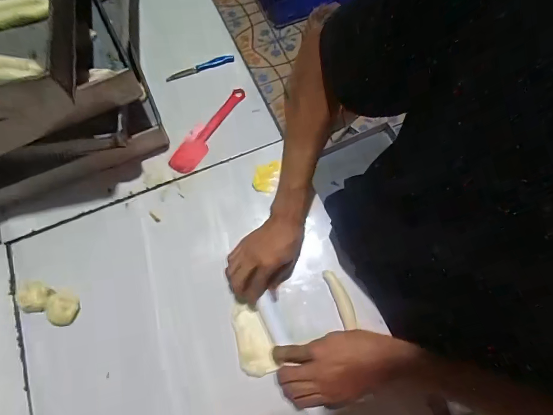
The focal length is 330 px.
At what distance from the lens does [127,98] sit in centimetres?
47.8

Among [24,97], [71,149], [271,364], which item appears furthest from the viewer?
[71,149]

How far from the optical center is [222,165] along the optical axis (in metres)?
0.568

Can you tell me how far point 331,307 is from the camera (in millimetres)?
489

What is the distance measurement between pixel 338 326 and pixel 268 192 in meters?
0.234

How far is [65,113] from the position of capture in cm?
43.3

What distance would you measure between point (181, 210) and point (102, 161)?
6.13 inches

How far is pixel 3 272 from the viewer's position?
507 millimetres

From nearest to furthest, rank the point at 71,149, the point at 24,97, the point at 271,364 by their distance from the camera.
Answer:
the point at 24,97, the point at 271,364, the point at 71,149

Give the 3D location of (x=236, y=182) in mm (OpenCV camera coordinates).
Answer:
(-69, -43, 559)

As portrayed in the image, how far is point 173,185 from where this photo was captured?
1.829 feet

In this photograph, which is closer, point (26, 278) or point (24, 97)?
point (24, 97)

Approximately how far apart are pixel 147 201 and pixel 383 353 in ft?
1.380

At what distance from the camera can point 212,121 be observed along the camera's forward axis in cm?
58.8

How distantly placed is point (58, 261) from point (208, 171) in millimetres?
269

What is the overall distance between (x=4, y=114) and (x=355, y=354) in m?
0.516

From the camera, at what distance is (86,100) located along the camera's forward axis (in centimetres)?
44.0

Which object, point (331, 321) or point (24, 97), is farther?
point (331, 321)

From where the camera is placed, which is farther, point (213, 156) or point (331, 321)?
point (213, 156)

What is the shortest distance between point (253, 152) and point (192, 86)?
209 mm

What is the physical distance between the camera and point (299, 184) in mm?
457

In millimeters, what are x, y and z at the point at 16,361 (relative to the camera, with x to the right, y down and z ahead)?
(-376, 222, 473)

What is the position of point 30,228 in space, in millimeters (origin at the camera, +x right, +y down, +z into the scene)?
(-402, 34, 534)
